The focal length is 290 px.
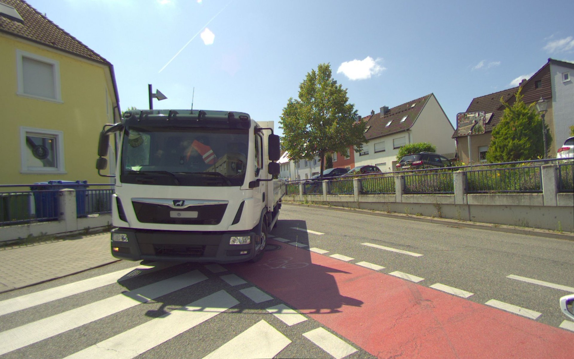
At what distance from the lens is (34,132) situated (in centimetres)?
1244

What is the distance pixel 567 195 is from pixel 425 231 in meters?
4.02

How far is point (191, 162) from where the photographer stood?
592 cm

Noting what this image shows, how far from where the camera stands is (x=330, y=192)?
17253 mm

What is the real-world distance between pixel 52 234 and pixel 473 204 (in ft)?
43.1

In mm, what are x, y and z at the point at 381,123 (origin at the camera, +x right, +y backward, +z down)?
(13881, -44070, -8409)

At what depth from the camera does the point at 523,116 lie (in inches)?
875

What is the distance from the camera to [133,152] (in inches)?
185

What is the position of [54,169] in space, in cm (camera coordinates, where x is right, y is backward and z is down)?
(-1016, -1276, -52)

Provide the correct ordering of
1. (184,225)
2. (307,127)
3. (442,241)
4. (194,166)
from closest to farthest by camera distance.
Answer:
(184,225) < (194,166) < (442,241) < (307,127)

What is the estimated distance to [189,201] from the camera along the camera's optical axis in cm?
457

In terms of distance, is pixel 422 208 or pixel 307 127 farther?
pixel 307 127

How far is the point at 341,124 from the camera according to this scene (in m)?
19.4

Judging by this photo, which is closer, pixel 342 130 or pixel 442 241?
pixel 442 241

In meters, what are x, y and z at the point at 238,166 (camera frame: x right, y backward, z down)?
(-0.80, -4.65, -0.23)

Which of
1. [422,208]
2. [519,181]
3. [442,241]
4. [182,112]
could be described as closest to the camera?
[182,112]

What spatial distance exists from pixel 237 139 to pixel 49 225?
5955mm

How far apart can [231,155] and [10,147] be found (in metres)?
11.4

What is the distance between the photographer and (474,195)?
407 inches

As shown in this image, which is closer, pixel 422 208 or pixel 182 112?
pixel 182 112

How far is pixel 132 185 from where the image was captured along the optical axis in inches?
185

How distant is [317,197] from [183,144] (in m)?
12.5

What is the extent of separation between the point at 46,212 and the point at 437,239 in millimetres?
10767
